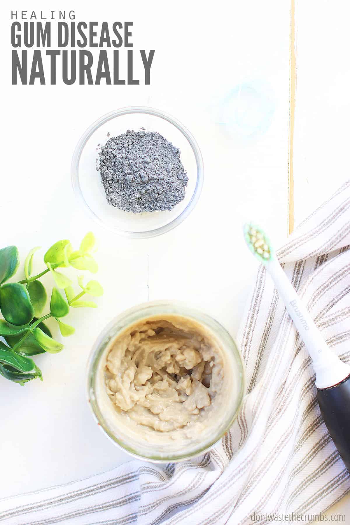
[INFO] camera-to-green leaf located at <29, 341> distance: 0.355 m
[INFO] the green leaf located at <29, 341> width estimate: 0.017 m
[INFO] the jar rim est. width: 0.068 m
